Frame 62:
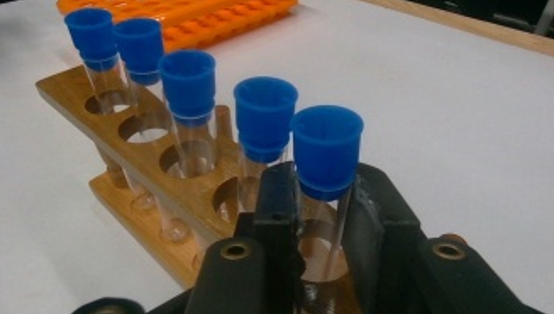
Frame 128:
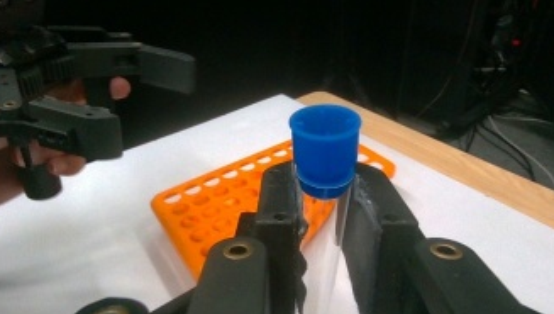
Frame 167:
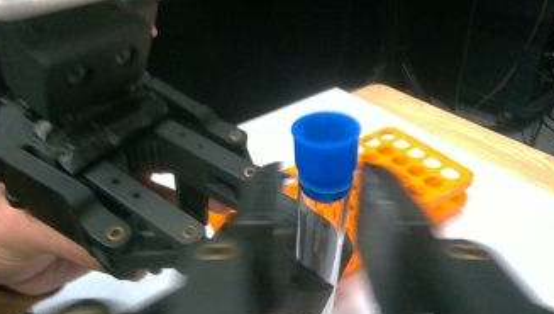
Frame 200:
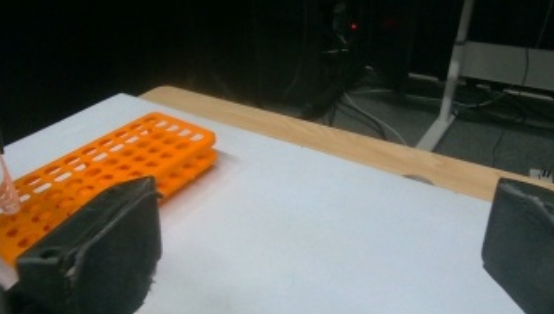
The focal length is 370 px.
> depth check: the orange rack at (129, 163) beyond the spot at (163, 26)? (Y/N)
N.
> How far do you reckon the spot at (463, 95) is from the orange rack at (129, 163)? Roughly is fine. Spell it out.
One hundred ninety-six centimetres.
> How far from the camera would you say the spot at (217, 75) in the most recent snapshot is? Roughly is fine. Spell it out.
One hundred eighty centimetres.
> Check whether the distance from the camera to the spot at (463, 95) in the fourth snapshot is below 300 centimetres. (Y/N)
Y.
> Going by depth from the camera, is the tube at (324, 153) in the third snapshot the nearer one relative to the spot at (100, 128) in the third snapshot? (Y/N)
Y.
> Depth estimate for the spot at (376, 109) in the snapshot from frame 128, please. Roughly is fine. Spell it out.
One hundred seventy-three centimetres.
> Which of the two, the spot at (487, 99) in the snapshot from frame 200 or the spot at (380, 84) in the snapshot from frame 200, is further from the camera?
The spot at (380, 84) in the snapshot from frame 200.
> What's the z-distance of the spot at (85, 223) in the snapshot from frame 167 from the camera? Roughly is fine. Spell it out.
Twelve centimetres.
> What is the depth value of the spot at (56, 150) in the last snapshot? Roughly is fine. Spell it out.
Fifty-four centimetres.
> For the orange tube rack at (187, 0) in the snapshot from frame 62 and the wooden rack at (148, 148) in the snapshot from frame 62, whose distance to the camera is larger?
The orange tube rack.
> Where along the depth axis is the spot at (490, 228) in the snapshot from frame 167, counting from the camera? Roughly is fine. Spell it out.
Thirty-five centimetres.
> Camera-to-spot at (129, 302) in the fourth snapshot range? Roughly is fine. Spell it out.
Eight centimetres.
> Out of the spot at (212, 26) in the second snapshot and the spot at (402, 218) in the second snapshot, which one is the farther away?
The spot at (212, 26) in the second snapshot.
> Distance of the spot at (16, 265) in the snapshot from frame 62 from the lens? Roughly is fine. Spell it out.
Twenty-one centimetres.
